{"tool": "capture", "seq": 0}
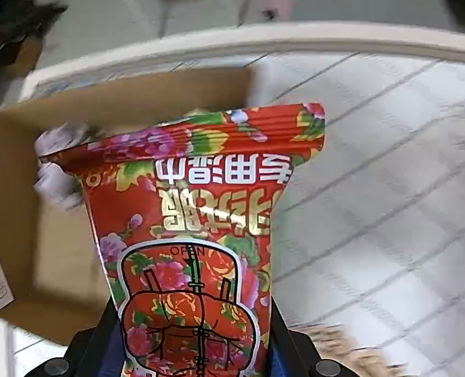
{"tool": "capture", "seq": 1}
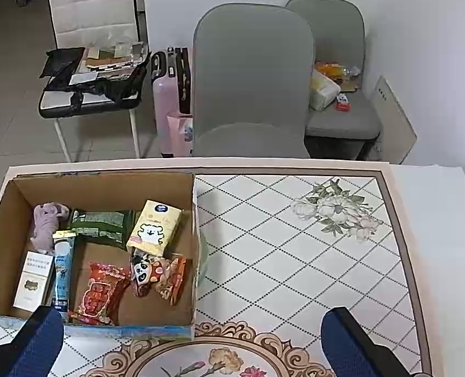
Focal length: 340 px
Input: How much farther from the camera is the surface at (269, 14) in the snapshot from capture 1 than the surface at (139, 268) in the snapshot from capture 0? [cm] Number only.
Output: 85.8
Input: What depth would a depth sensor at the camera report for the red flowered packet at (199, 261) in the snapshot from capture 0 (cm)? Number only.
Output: 8.8
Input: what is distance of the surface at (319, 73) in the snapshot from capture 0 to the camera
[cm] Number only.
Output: 36.5
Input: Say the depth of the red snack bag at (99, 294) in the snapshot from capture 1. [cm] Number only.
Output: 49.5
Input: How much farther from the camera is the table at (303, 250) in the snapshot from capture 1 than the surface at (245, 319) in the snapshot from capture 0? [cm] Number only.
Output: 53.5
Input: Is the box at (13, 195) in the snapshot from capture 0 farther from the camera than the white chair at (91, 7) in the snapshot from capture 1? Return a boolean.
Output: false
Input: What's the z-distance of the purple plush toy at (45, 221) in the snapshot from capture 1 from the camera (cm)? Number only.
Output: 54.0
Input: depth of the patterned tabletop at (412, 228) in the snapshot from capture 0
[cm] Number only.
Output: 31.1
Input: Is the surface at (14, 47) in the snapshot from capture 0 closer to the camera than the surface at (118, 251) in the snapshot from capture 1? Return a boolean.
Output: false
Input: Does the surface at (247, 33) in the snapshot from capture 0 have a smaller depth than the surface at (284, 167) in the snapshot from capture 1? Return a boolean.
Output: true
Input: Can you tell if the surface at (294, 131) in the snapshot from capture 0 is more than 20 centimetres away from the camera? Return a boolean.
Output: false
